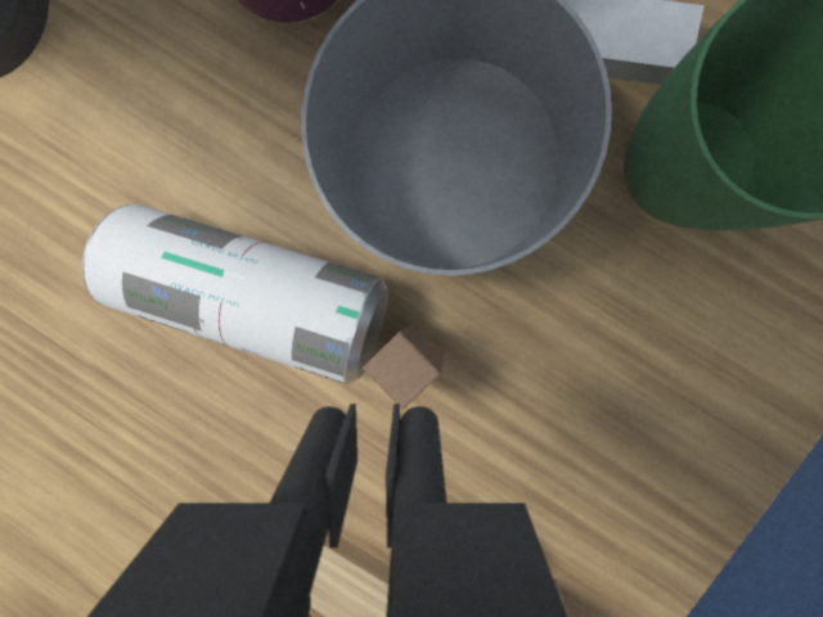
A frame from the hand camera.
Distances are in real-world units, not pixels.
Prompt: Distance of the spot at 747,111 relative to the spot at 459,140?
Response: 13 cm

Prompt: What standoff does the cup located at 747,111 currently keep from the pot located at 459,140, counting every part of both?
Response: 2 cm

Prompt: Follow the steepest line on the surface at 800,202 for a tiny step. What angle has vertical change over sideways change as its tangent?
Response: 85°

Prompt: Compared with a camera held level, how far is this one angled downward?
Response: 84°

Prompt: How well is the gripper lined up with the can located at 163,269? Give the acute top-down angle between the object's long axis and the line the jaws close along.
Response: 17°

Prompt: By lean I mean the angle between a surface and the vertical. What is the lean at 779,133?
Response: 11°

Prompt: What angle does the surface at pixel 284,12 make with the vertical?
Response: 0°

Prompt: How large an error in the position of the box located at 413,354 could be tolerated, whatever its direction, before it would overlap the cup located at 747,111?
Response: 11 cm

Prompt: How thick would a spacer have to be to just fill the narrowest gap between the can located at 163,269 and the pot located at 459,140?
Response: 1 cm

